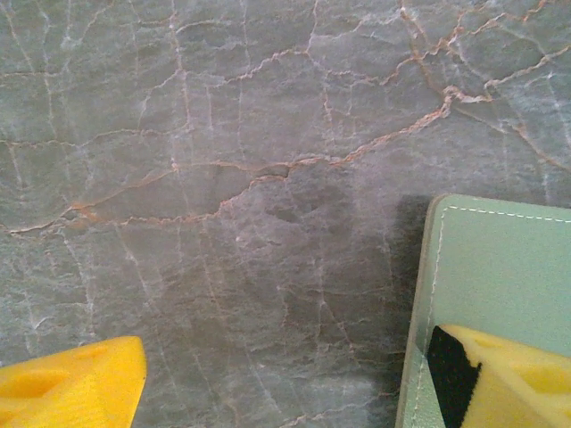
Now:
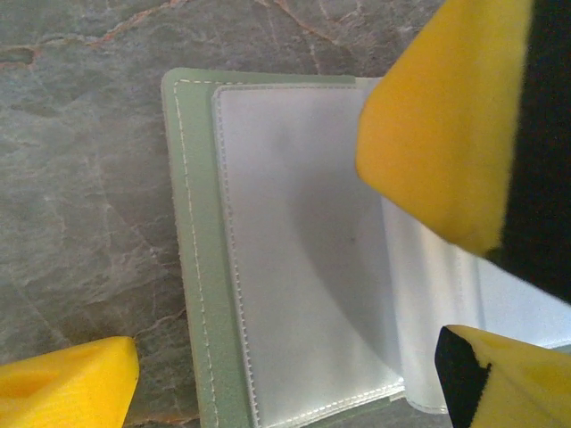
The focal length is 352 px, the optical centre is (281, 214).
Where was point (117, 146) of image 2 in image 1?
[339, 253]
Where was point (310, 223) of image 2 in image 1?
hidden
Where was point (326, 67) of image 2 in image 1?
[557, 198]
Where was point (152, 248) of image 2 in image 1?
[351, 344]
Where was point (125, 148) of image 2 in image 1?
[345, 256]
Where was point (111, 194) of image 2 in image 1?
[327, 293]
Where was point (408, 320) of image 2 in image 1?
out of view
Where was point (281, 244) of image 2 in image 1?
hidden
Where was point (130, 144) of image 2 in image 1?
[351, 253]
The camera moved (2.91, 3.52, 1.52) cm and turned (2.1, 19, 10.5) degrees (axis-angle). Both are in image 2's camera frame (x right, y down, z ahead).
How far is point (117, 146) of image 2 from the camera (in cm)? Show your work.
Same point in image 1: (339, 253)
Lens distortion: small
With the camera's turn undone = (339, 253) rotated by (-2.1, -19, -10.5) degrees = (229, 266)
Disparity in y = 266 − 146 = 120 px
Pixels from centre = 266 − 214 = 52 px
Depth = (focal length × move down − pixels from centre × move ahead) / disparity = (352 × 3.52 − 52 × 1.52) / 120 = (1239.04 − 79.04) / 120 = 1160 / 120 = 9.7 cm
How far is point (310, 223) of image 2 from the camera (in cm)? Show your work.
Same point in image 1: hidden, so can't triangulate
Estimated depth ≈ 10.2 cm
